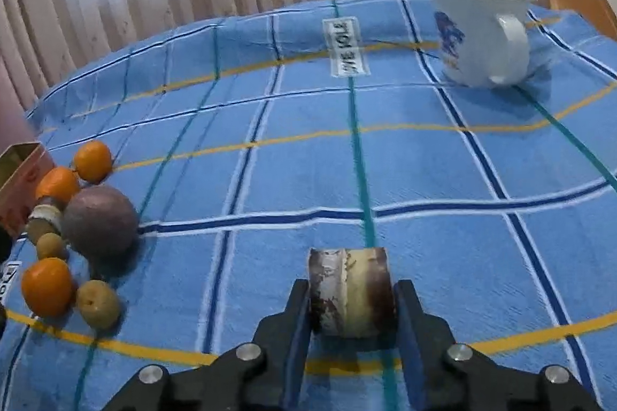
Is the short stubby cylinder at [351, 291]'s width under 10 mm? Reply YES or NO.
NO
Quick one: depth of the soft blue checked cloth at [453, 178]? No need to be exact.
It's roughly 186 mm from the lens.
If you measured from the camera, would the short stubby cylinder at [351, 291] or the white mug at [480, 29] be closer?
That would be the short stubby cylinder.
